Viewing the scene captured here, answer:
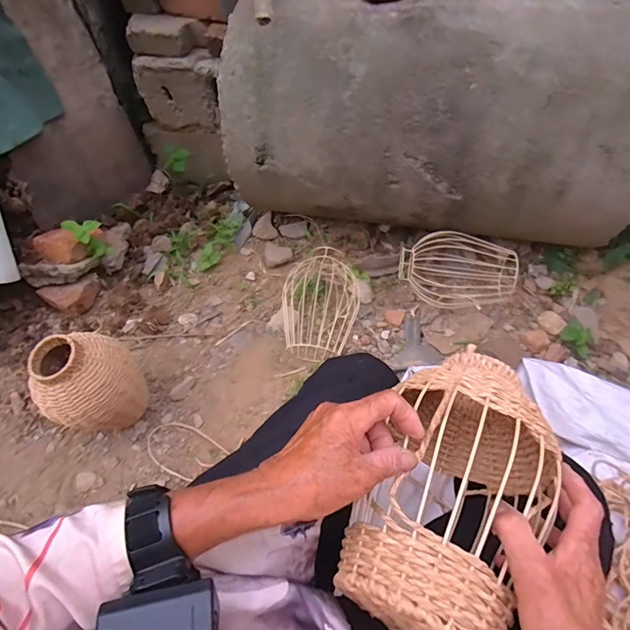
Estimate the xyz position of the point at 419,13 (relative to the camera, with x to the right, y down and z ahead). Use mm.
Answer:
(200, -576, 773)

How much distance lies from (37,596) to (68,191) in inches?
42.74

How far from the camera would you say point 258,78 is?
830mm

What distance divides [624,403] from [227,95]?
1044mm

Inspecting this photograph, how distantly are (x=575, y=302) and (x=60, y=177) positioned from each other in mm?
1354

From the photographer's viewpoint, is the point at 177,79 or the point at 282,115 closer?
the point at 282,115

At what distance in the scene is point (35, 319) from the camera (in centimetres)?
107.9

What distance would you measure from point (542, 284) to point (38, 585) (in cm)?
111.2

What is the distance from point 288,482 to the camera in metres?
0.272

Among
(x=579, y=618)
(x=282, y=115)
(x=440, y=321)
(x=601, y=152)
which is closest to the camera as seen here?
(x=579, y=618)

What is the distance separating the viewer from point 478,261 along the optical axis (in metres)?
1.049

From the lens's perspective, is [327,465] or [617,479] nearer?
[327,465]

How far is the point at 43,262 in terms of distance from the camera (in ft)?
3.362

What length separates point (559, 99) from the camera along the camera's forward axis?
0.717m

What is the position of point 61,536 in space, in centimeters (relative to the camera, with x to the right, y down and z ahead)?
(-16.6, 14.5, 26.4)

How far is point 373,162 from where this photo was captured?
84.8 cm

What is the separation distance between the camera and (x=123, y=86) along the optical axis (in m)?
1.161

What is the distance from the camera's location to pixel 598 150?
0.729 meters

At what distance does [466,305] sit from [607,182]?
0.376 meters

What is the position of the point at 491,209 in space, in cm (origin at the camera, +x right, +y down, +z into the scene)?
(37.9, -22.6, 86.9)

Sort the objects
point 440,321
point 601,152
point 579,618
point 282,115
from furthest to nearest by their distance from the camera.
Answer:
point 440,321, point 282,115, point 601,152, point 579,618

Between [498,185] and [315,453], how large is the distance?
0.743 meters

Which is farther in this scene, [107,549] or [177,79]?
[177,79]
